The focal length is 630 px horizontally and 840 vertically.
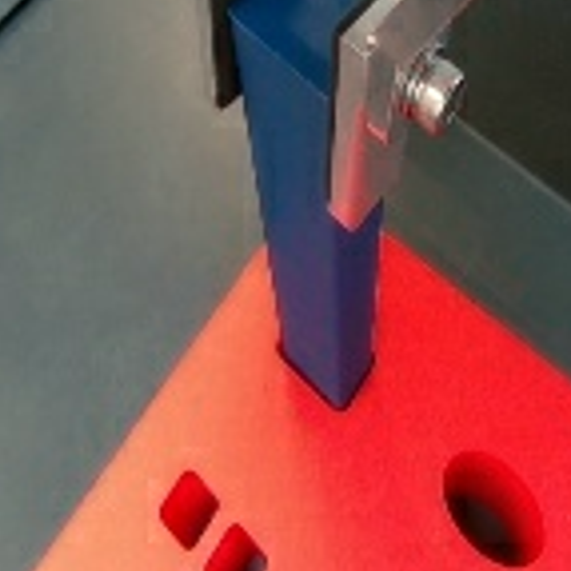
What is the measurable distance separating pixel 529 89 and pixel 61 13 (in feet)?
0.979

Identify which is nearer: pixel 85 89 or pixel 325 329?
pixel 325 329

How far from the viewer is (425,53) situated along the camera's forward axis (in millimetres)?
109

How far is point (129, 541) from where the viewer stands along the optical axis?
9.33 inches

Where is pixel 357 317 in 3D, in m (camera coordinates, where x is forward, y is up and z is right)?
(0.201, -0.008, 0.023)

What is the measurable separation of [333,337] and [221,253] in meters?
0.144

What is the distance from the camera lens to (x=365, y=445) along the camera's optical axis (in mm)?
239

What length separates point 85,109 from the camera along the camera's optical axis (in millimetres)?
380

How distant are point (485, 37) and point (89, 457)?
248mm

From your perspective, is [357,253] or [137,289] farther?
[137,289]

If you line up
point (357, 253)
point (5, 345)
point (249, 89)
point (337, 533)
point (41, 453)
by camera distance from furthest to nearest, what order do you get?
point (5, 345), point (41, 453), point (337, 533), point (357, 253), point (249, 89)

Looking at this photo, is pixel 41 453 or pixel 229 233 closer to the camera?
pixel 41 453

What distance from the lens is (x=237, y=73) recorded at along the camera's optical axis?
0.146 meters

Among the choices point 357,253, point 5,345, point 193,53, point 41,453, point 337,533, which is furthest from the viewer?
point 193,53

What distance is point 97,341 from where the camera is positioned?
1.060 ft

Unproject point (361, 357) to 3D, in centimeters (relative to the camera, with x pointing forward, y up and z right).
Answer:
(22.7, -1.9, 2.7)

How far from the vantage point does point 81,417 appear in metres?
0.310

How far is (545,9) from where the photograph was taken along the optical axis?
27.6 cm

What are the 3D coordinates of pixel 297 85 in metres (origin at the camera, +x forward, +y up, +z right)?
(0.129, 0.031, 0.002)

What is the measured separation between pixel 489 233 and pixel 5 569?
0.264 m

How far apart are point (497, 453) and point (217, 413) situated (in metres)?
0.107

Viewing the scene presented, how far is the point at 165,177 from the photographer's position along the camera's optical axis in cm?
35.4
